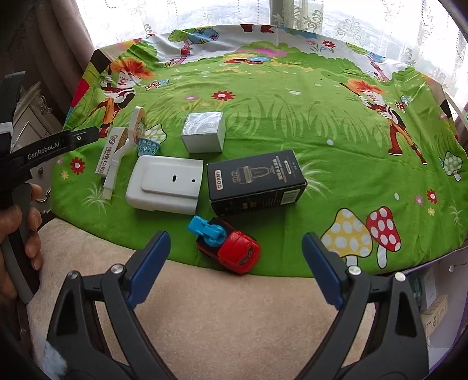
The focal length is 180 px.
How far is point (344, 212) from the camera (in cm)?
16.7
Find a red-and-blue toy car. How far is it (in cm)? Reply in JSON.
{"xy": [231, 245], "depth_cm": 12.9}
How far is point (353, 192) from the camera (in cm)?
17.7
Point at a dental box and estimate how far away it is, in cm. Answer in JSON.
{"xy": [107, 156], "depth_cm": 20.8}
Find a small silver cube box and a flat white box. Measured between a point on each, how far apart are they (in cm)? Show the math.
Small silver cube box: at (203, 133), depth ≈ 19.0 cm
Flat white box: at (167, 184), depth ≈ 17.4 cm
Gap across the image ≈ 6.6 cm
Depth gap = 19.0 − 17.4 = 1.6 cm
Distance = √(gap across the image² + depth gap²) = √(6.6² + 1.6²) = 6.8 cm
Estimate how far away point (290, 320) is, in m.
0.087
